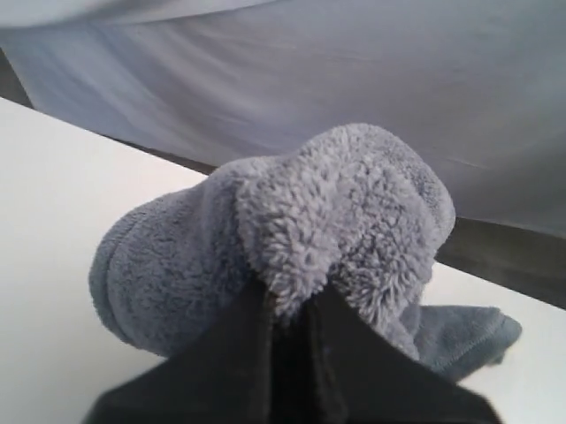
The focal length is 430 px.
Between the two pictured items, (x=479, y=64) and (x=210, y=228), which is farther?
(x=479, y=64)

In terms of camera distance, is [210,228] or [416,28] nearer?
[210,228]

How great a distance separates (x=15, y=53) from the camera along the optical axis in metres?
1.385

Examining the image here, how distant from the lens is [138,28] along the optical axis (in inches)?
43.20

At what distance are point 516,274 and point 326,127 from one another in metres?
0.750

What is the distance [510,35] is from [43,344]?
86.9cm

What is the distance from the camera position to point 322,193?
105mm

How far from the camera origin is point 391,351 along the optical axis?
0.239 ft

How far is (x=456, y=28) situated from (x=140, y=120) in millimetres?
984

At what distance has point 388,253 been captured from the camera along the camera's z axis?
0.109 meters

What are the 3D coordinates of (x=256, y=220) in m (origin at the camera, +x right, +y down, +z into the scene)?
(-0.006, 0.006, 0.099)

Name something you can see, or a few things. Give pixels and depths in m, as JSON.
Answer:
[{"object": "fluffy towel", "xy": [309, 221], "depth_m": 0.100}]

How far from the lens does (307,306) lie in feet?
0.301

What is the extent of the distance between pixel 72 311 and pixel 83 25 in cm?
96.8

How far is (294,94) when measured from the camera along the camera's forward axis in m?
1.089

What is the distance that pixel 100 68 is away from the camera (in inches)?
50.30

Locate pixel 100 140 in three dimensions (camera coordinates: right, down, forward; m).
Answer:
(-0.241, -0.071, 0.583)

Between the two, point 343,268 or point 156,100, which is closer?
point 343,268
